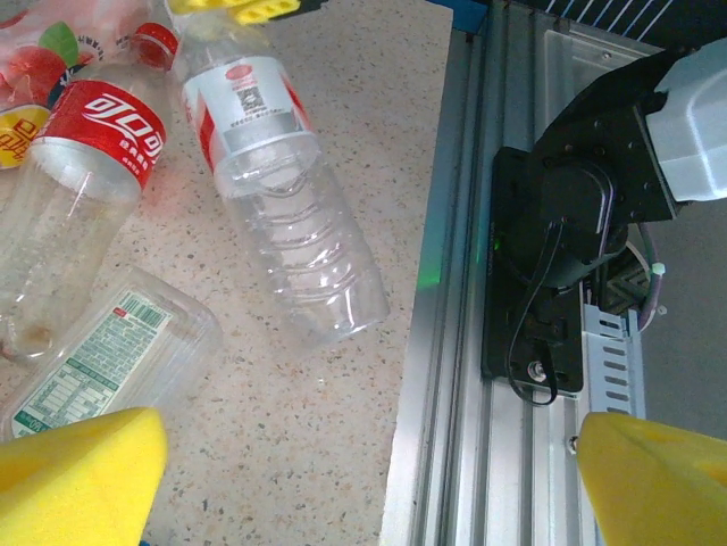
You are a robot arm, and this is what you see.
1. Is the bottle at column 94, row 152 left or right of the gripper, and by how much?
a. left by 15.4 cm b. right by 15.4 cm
a. left by 15.4 cm
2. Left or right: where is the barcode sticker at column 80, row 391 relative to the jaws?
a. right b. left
b. left
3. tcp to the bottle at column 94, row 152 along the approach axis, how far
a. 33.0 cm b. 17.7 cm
b. 17.7 cm
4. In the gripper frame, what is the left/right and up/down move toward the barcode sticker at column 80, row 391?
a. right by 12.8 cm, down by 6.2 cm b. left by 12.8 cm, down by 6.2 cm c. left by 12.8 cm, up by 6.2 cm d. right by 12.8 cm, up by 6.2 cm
b. left by 12.8 cm, down by 6.2 cm
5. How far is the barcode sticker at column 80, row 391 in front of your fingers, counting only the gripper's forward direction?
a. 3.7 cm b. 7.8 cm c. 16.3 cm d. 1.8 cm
b. 7.8 cm
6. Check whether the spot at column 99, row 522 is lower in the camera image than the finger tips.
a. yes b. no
a. yes
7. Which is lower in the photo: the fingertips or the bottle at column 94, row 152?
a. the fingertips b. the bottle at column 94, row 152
a. the fingertips
